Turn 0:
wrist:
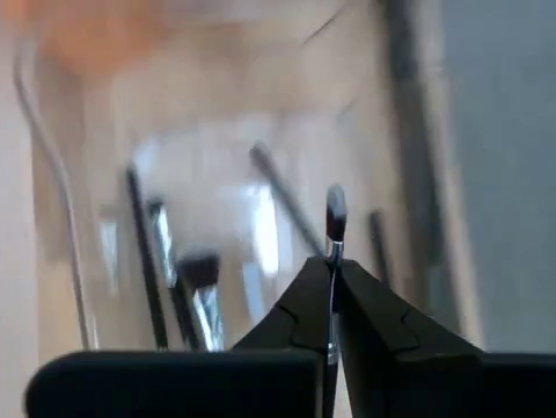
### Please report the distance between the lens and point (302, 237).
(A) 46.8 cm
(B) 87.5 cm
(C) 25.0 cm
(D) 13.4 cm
C

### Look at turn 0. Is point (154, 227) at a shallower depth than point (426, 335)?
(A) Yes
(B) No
B

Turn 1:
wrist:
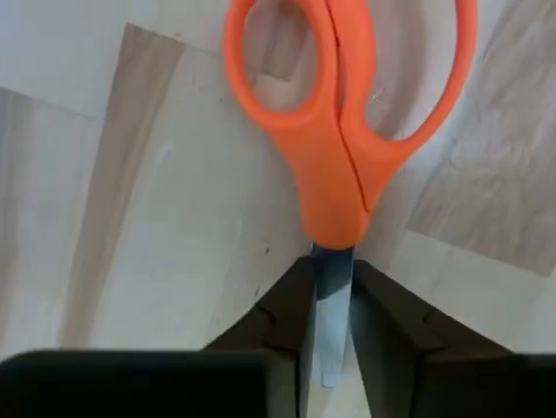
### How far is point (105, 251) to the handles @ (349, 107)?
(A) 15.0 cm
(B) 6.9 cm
B

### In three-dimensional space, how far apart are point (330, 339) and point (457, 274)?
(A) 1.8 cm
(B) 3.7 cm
B

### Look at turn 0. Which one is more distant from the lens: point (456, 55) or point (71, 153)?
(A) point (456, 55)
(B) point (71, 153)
A

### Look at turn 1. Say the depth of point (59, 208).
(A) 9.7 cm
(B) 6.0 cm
A

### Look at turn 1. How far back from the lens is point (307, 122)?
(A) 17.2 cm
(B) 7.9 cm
B

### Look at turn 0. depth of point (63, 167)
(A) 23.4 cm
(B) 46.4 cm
A

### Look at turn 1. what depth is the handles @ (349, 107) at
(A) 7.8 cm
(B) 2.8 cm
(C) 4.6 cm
A

